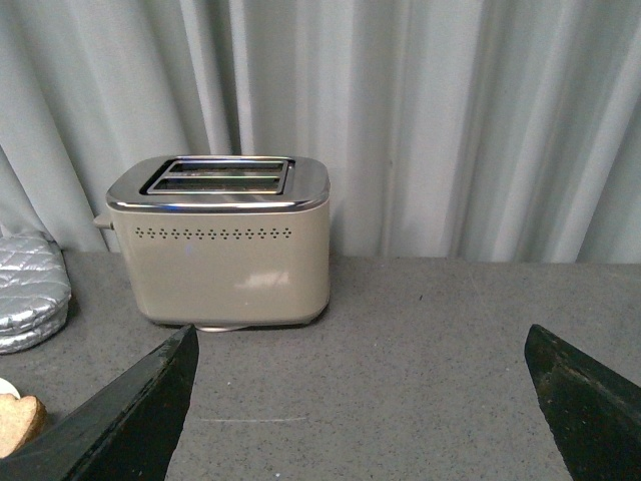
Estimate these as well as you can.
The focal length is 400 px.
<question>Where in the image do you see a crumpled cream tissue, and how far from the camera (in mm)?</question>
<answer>No crumpled cream tissue in view, so I can't say.</answer>
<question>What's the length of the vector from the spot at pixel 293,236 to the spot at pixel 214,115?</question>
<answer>About 251 mm apart.</answer>
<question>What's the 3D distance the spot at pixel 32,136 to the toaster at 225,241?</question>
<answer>I get 370 mm.</answer>
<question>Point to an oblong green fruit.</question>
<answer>There isn't an oblong green fruit in this view.</answer>
